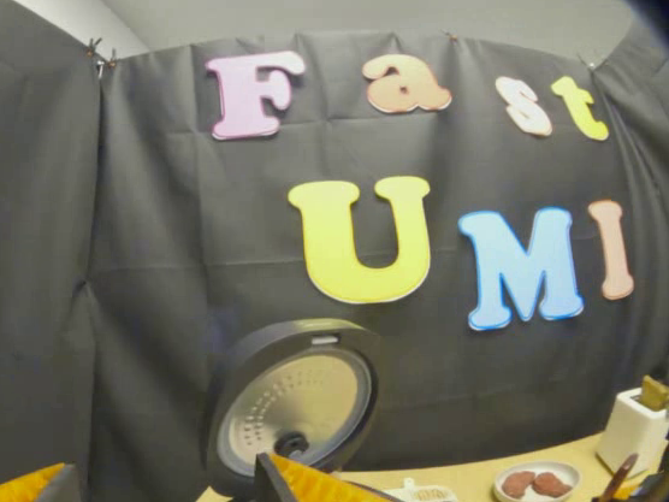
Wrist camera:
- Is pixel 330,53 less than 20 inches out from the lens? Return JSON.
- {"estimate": false}
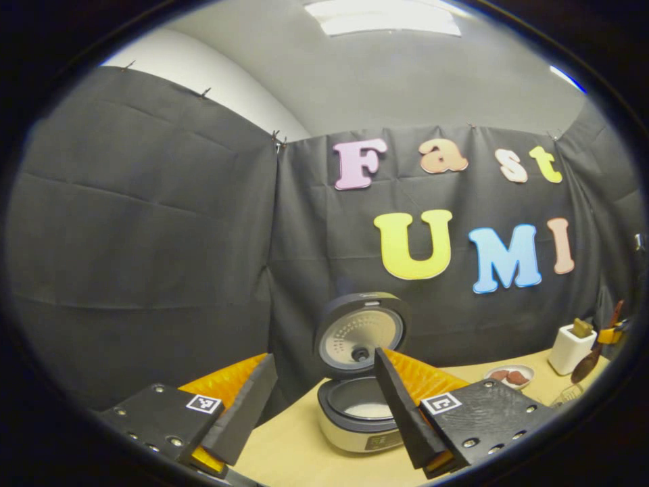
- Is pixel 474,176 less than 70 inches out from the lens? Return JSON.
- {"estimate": true}
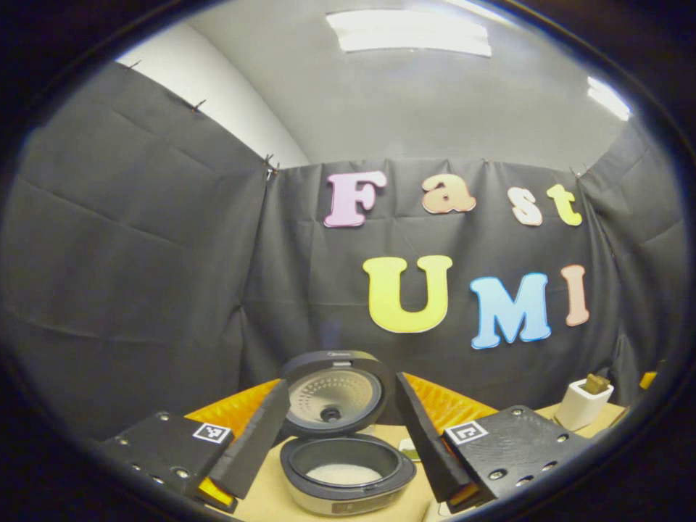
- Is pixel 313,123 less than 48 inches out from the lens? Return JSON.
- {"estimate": false}
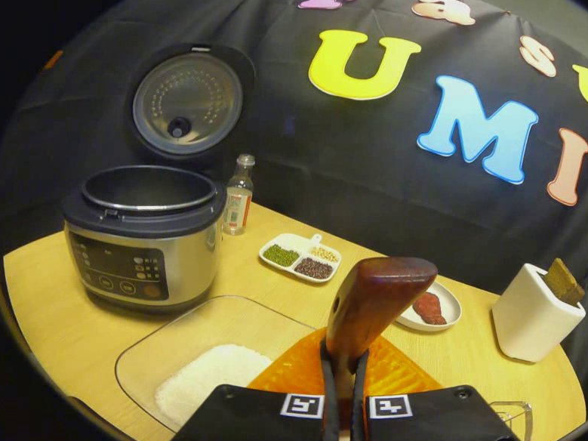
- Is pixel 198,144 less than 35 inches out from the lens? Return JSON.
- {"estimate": true}
